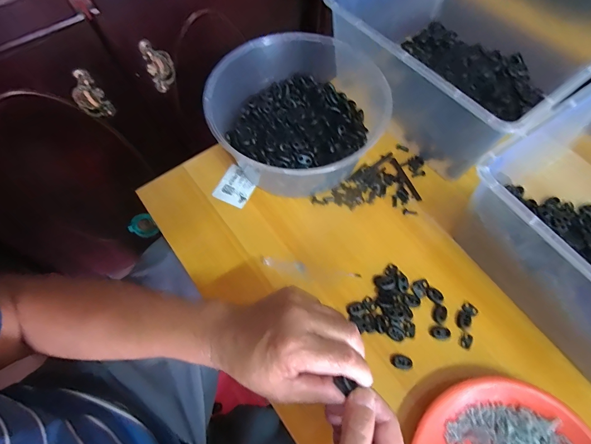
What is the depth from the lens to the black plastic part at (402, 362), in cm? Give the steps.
Edges: (389, 358), (412, 365)
Real size parallel to the image plane ≈ 2.7 cm
Size in the image = √((412 - 389)² + (365 - 358)²) = 24 px
Focal length ≈ 340 px
Distance from the camera = focal length × real size / size in the image = 340 × 2.7 / 24 = 38.3 cm
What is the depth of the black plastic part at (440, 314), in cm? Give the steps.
Edges: (439, 304), (439, 324)
Real size parallel to the image plane ≈ 2.3 cm
Size in the image = 324 - 304 = 20 px
Distance from the camera = focal length × real size / size in the image = 340 × 2.3 / 20 = 39.1 cm
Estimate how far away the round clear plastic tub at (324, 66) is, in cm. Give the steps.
Edges: (203, 112), (392, 112)
Real size parallel to the image plane ≈ 25.8 cm
Size in the image = 392 - 203 = 189 px
Distance from the camera = focal length × real size / size in the image = 340 × 25.8 / 189 = 46.4 cm
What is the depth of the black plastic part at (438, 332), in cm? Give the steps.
Edges: (429, 330), (451, 335)
Real size parallel to the image plane ≈ 2.6 cm
Size in the image = √((451 - 429)² + (335 - 330)²) = 23 px
Distance from the camera = focal length × real size / size in the image = 340 × 2.6 / 23 = 38.4 cm
